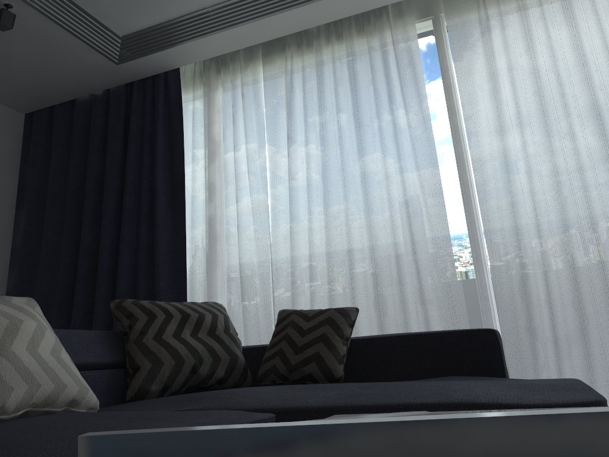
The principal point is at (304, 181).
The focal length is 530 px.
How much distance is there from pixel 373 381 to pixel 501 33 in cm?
211

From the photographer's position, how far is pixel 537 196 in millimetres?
2777

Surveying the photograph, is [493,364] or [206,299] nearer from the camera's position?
[493,364]

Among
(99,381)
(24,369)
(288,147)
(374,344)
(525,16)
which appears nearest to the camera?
(24,369)

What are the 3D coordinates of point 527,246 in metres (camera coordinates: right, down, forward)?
(1.16, 0.34, 2.74)

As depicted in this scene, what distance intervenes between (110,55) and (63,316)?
1879 mm

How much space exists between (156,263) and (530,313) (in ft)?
7.56

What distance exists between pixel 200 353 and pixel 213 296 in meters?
1.13

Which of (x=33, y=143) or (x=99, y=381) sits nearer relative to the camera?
(x=99, y=381)

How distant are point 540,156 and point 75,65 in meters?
3.17

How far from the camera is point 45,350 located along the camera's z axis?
1.58 m

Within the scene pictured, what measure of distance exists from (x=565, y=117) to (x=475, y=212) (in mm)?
696

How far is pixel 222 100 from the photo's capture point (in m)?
3.79

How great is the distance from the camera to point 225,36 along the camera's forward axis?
3588 mm

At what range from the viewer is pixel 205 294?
137 inches

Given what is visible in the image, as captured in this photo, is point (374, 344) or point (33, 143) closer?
point (374, 344)

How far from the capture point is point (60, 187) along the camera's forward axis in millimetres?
4103

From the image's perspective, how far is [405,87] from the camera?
3.29 metres

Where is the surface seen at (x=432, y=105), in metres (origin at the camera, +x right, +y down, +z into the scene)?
(0.80, -0.48, 3.31)

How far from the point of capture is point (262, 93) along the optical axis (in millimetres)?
3714

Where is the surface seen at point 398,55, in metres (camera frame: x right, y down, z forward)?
(0.60, -0.80, 3.36)

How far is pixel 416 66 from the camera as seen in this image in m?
3.30

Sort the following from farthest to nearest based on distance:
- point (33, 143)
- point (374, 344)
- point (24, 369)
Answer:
point (33, 143) → point (374, 344) → point (24, 369)
